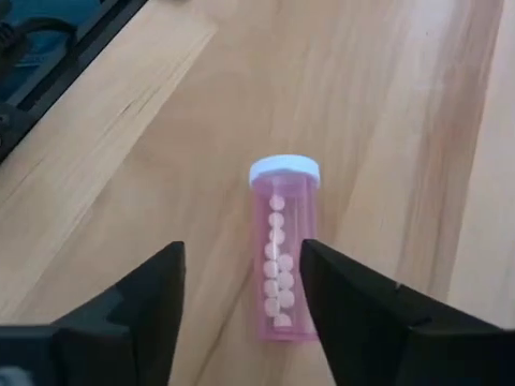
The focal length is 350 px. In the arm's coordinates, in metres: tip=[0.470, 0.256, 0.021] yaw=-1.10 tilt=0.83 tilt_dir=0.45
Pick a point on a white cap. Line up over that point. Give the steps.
White cap: at (284, 168)
Going straight down, the gripper lands at: (234, 273)
Offset right in the picture ≈ 0.017 m
Offset up in the picture ≈ 0.031 m
Picture right, in the arm's axes = (cos(yaw), sin(yaw)) = (cos(-1.10), sin(-1.10)) = (0.454, -0.891)
Picture up, in the arm's axes = (-sin(yaw), cos(yaw)) = (0.891, 0.454)
Move = offset right × picture right + offset up × picture up = 0.017 × (0.454, -0.891) + 0.031 × (0.891, 0.454) = (0.035, -0.001) m
Target = tip + move = (0.470, 0.256) + (0.035, -0.001) = (0.505, 0.255) m
Length of the move = √(0.035² + (-0.001)²) = 0.035 m
Lined up to begin with (within 0.02 m)? 0.035 ≥ 0.02, so no
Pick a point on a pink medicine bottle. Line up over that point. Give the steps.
Pink medicine bottle: at (284, 263)
Going straight down, the gripper lands at: (234, 273)
Offset right in the picture ≈ 0.018 m
Offset up in the picture ≈ 0.002 m
Picture right, in the arm's axes = (cos(yaw), sin(yaw)) = (cos(-1.10), sin(-1.10)) = (0.454, -0.891)
Picture up, in the arm's axes = (-sin(yaw), cos(yaw)) = (0.891, 0.454)
Move = offset right × picture right + offset up × picture up = 0.018 × (0.454, -0.891) + 0.002 × (0.891, 0.454) = (0.010, -0.015) m
Target = tip + move = (0.470, 0.256) + (0.010, -0.015) = (0.480, 0.241) m
Length of the move = √(0.010² + (-0.015)²) = 0.018 m
Lined up to begin with (within 0.02 m)? 0.018 < 0.02, so yes
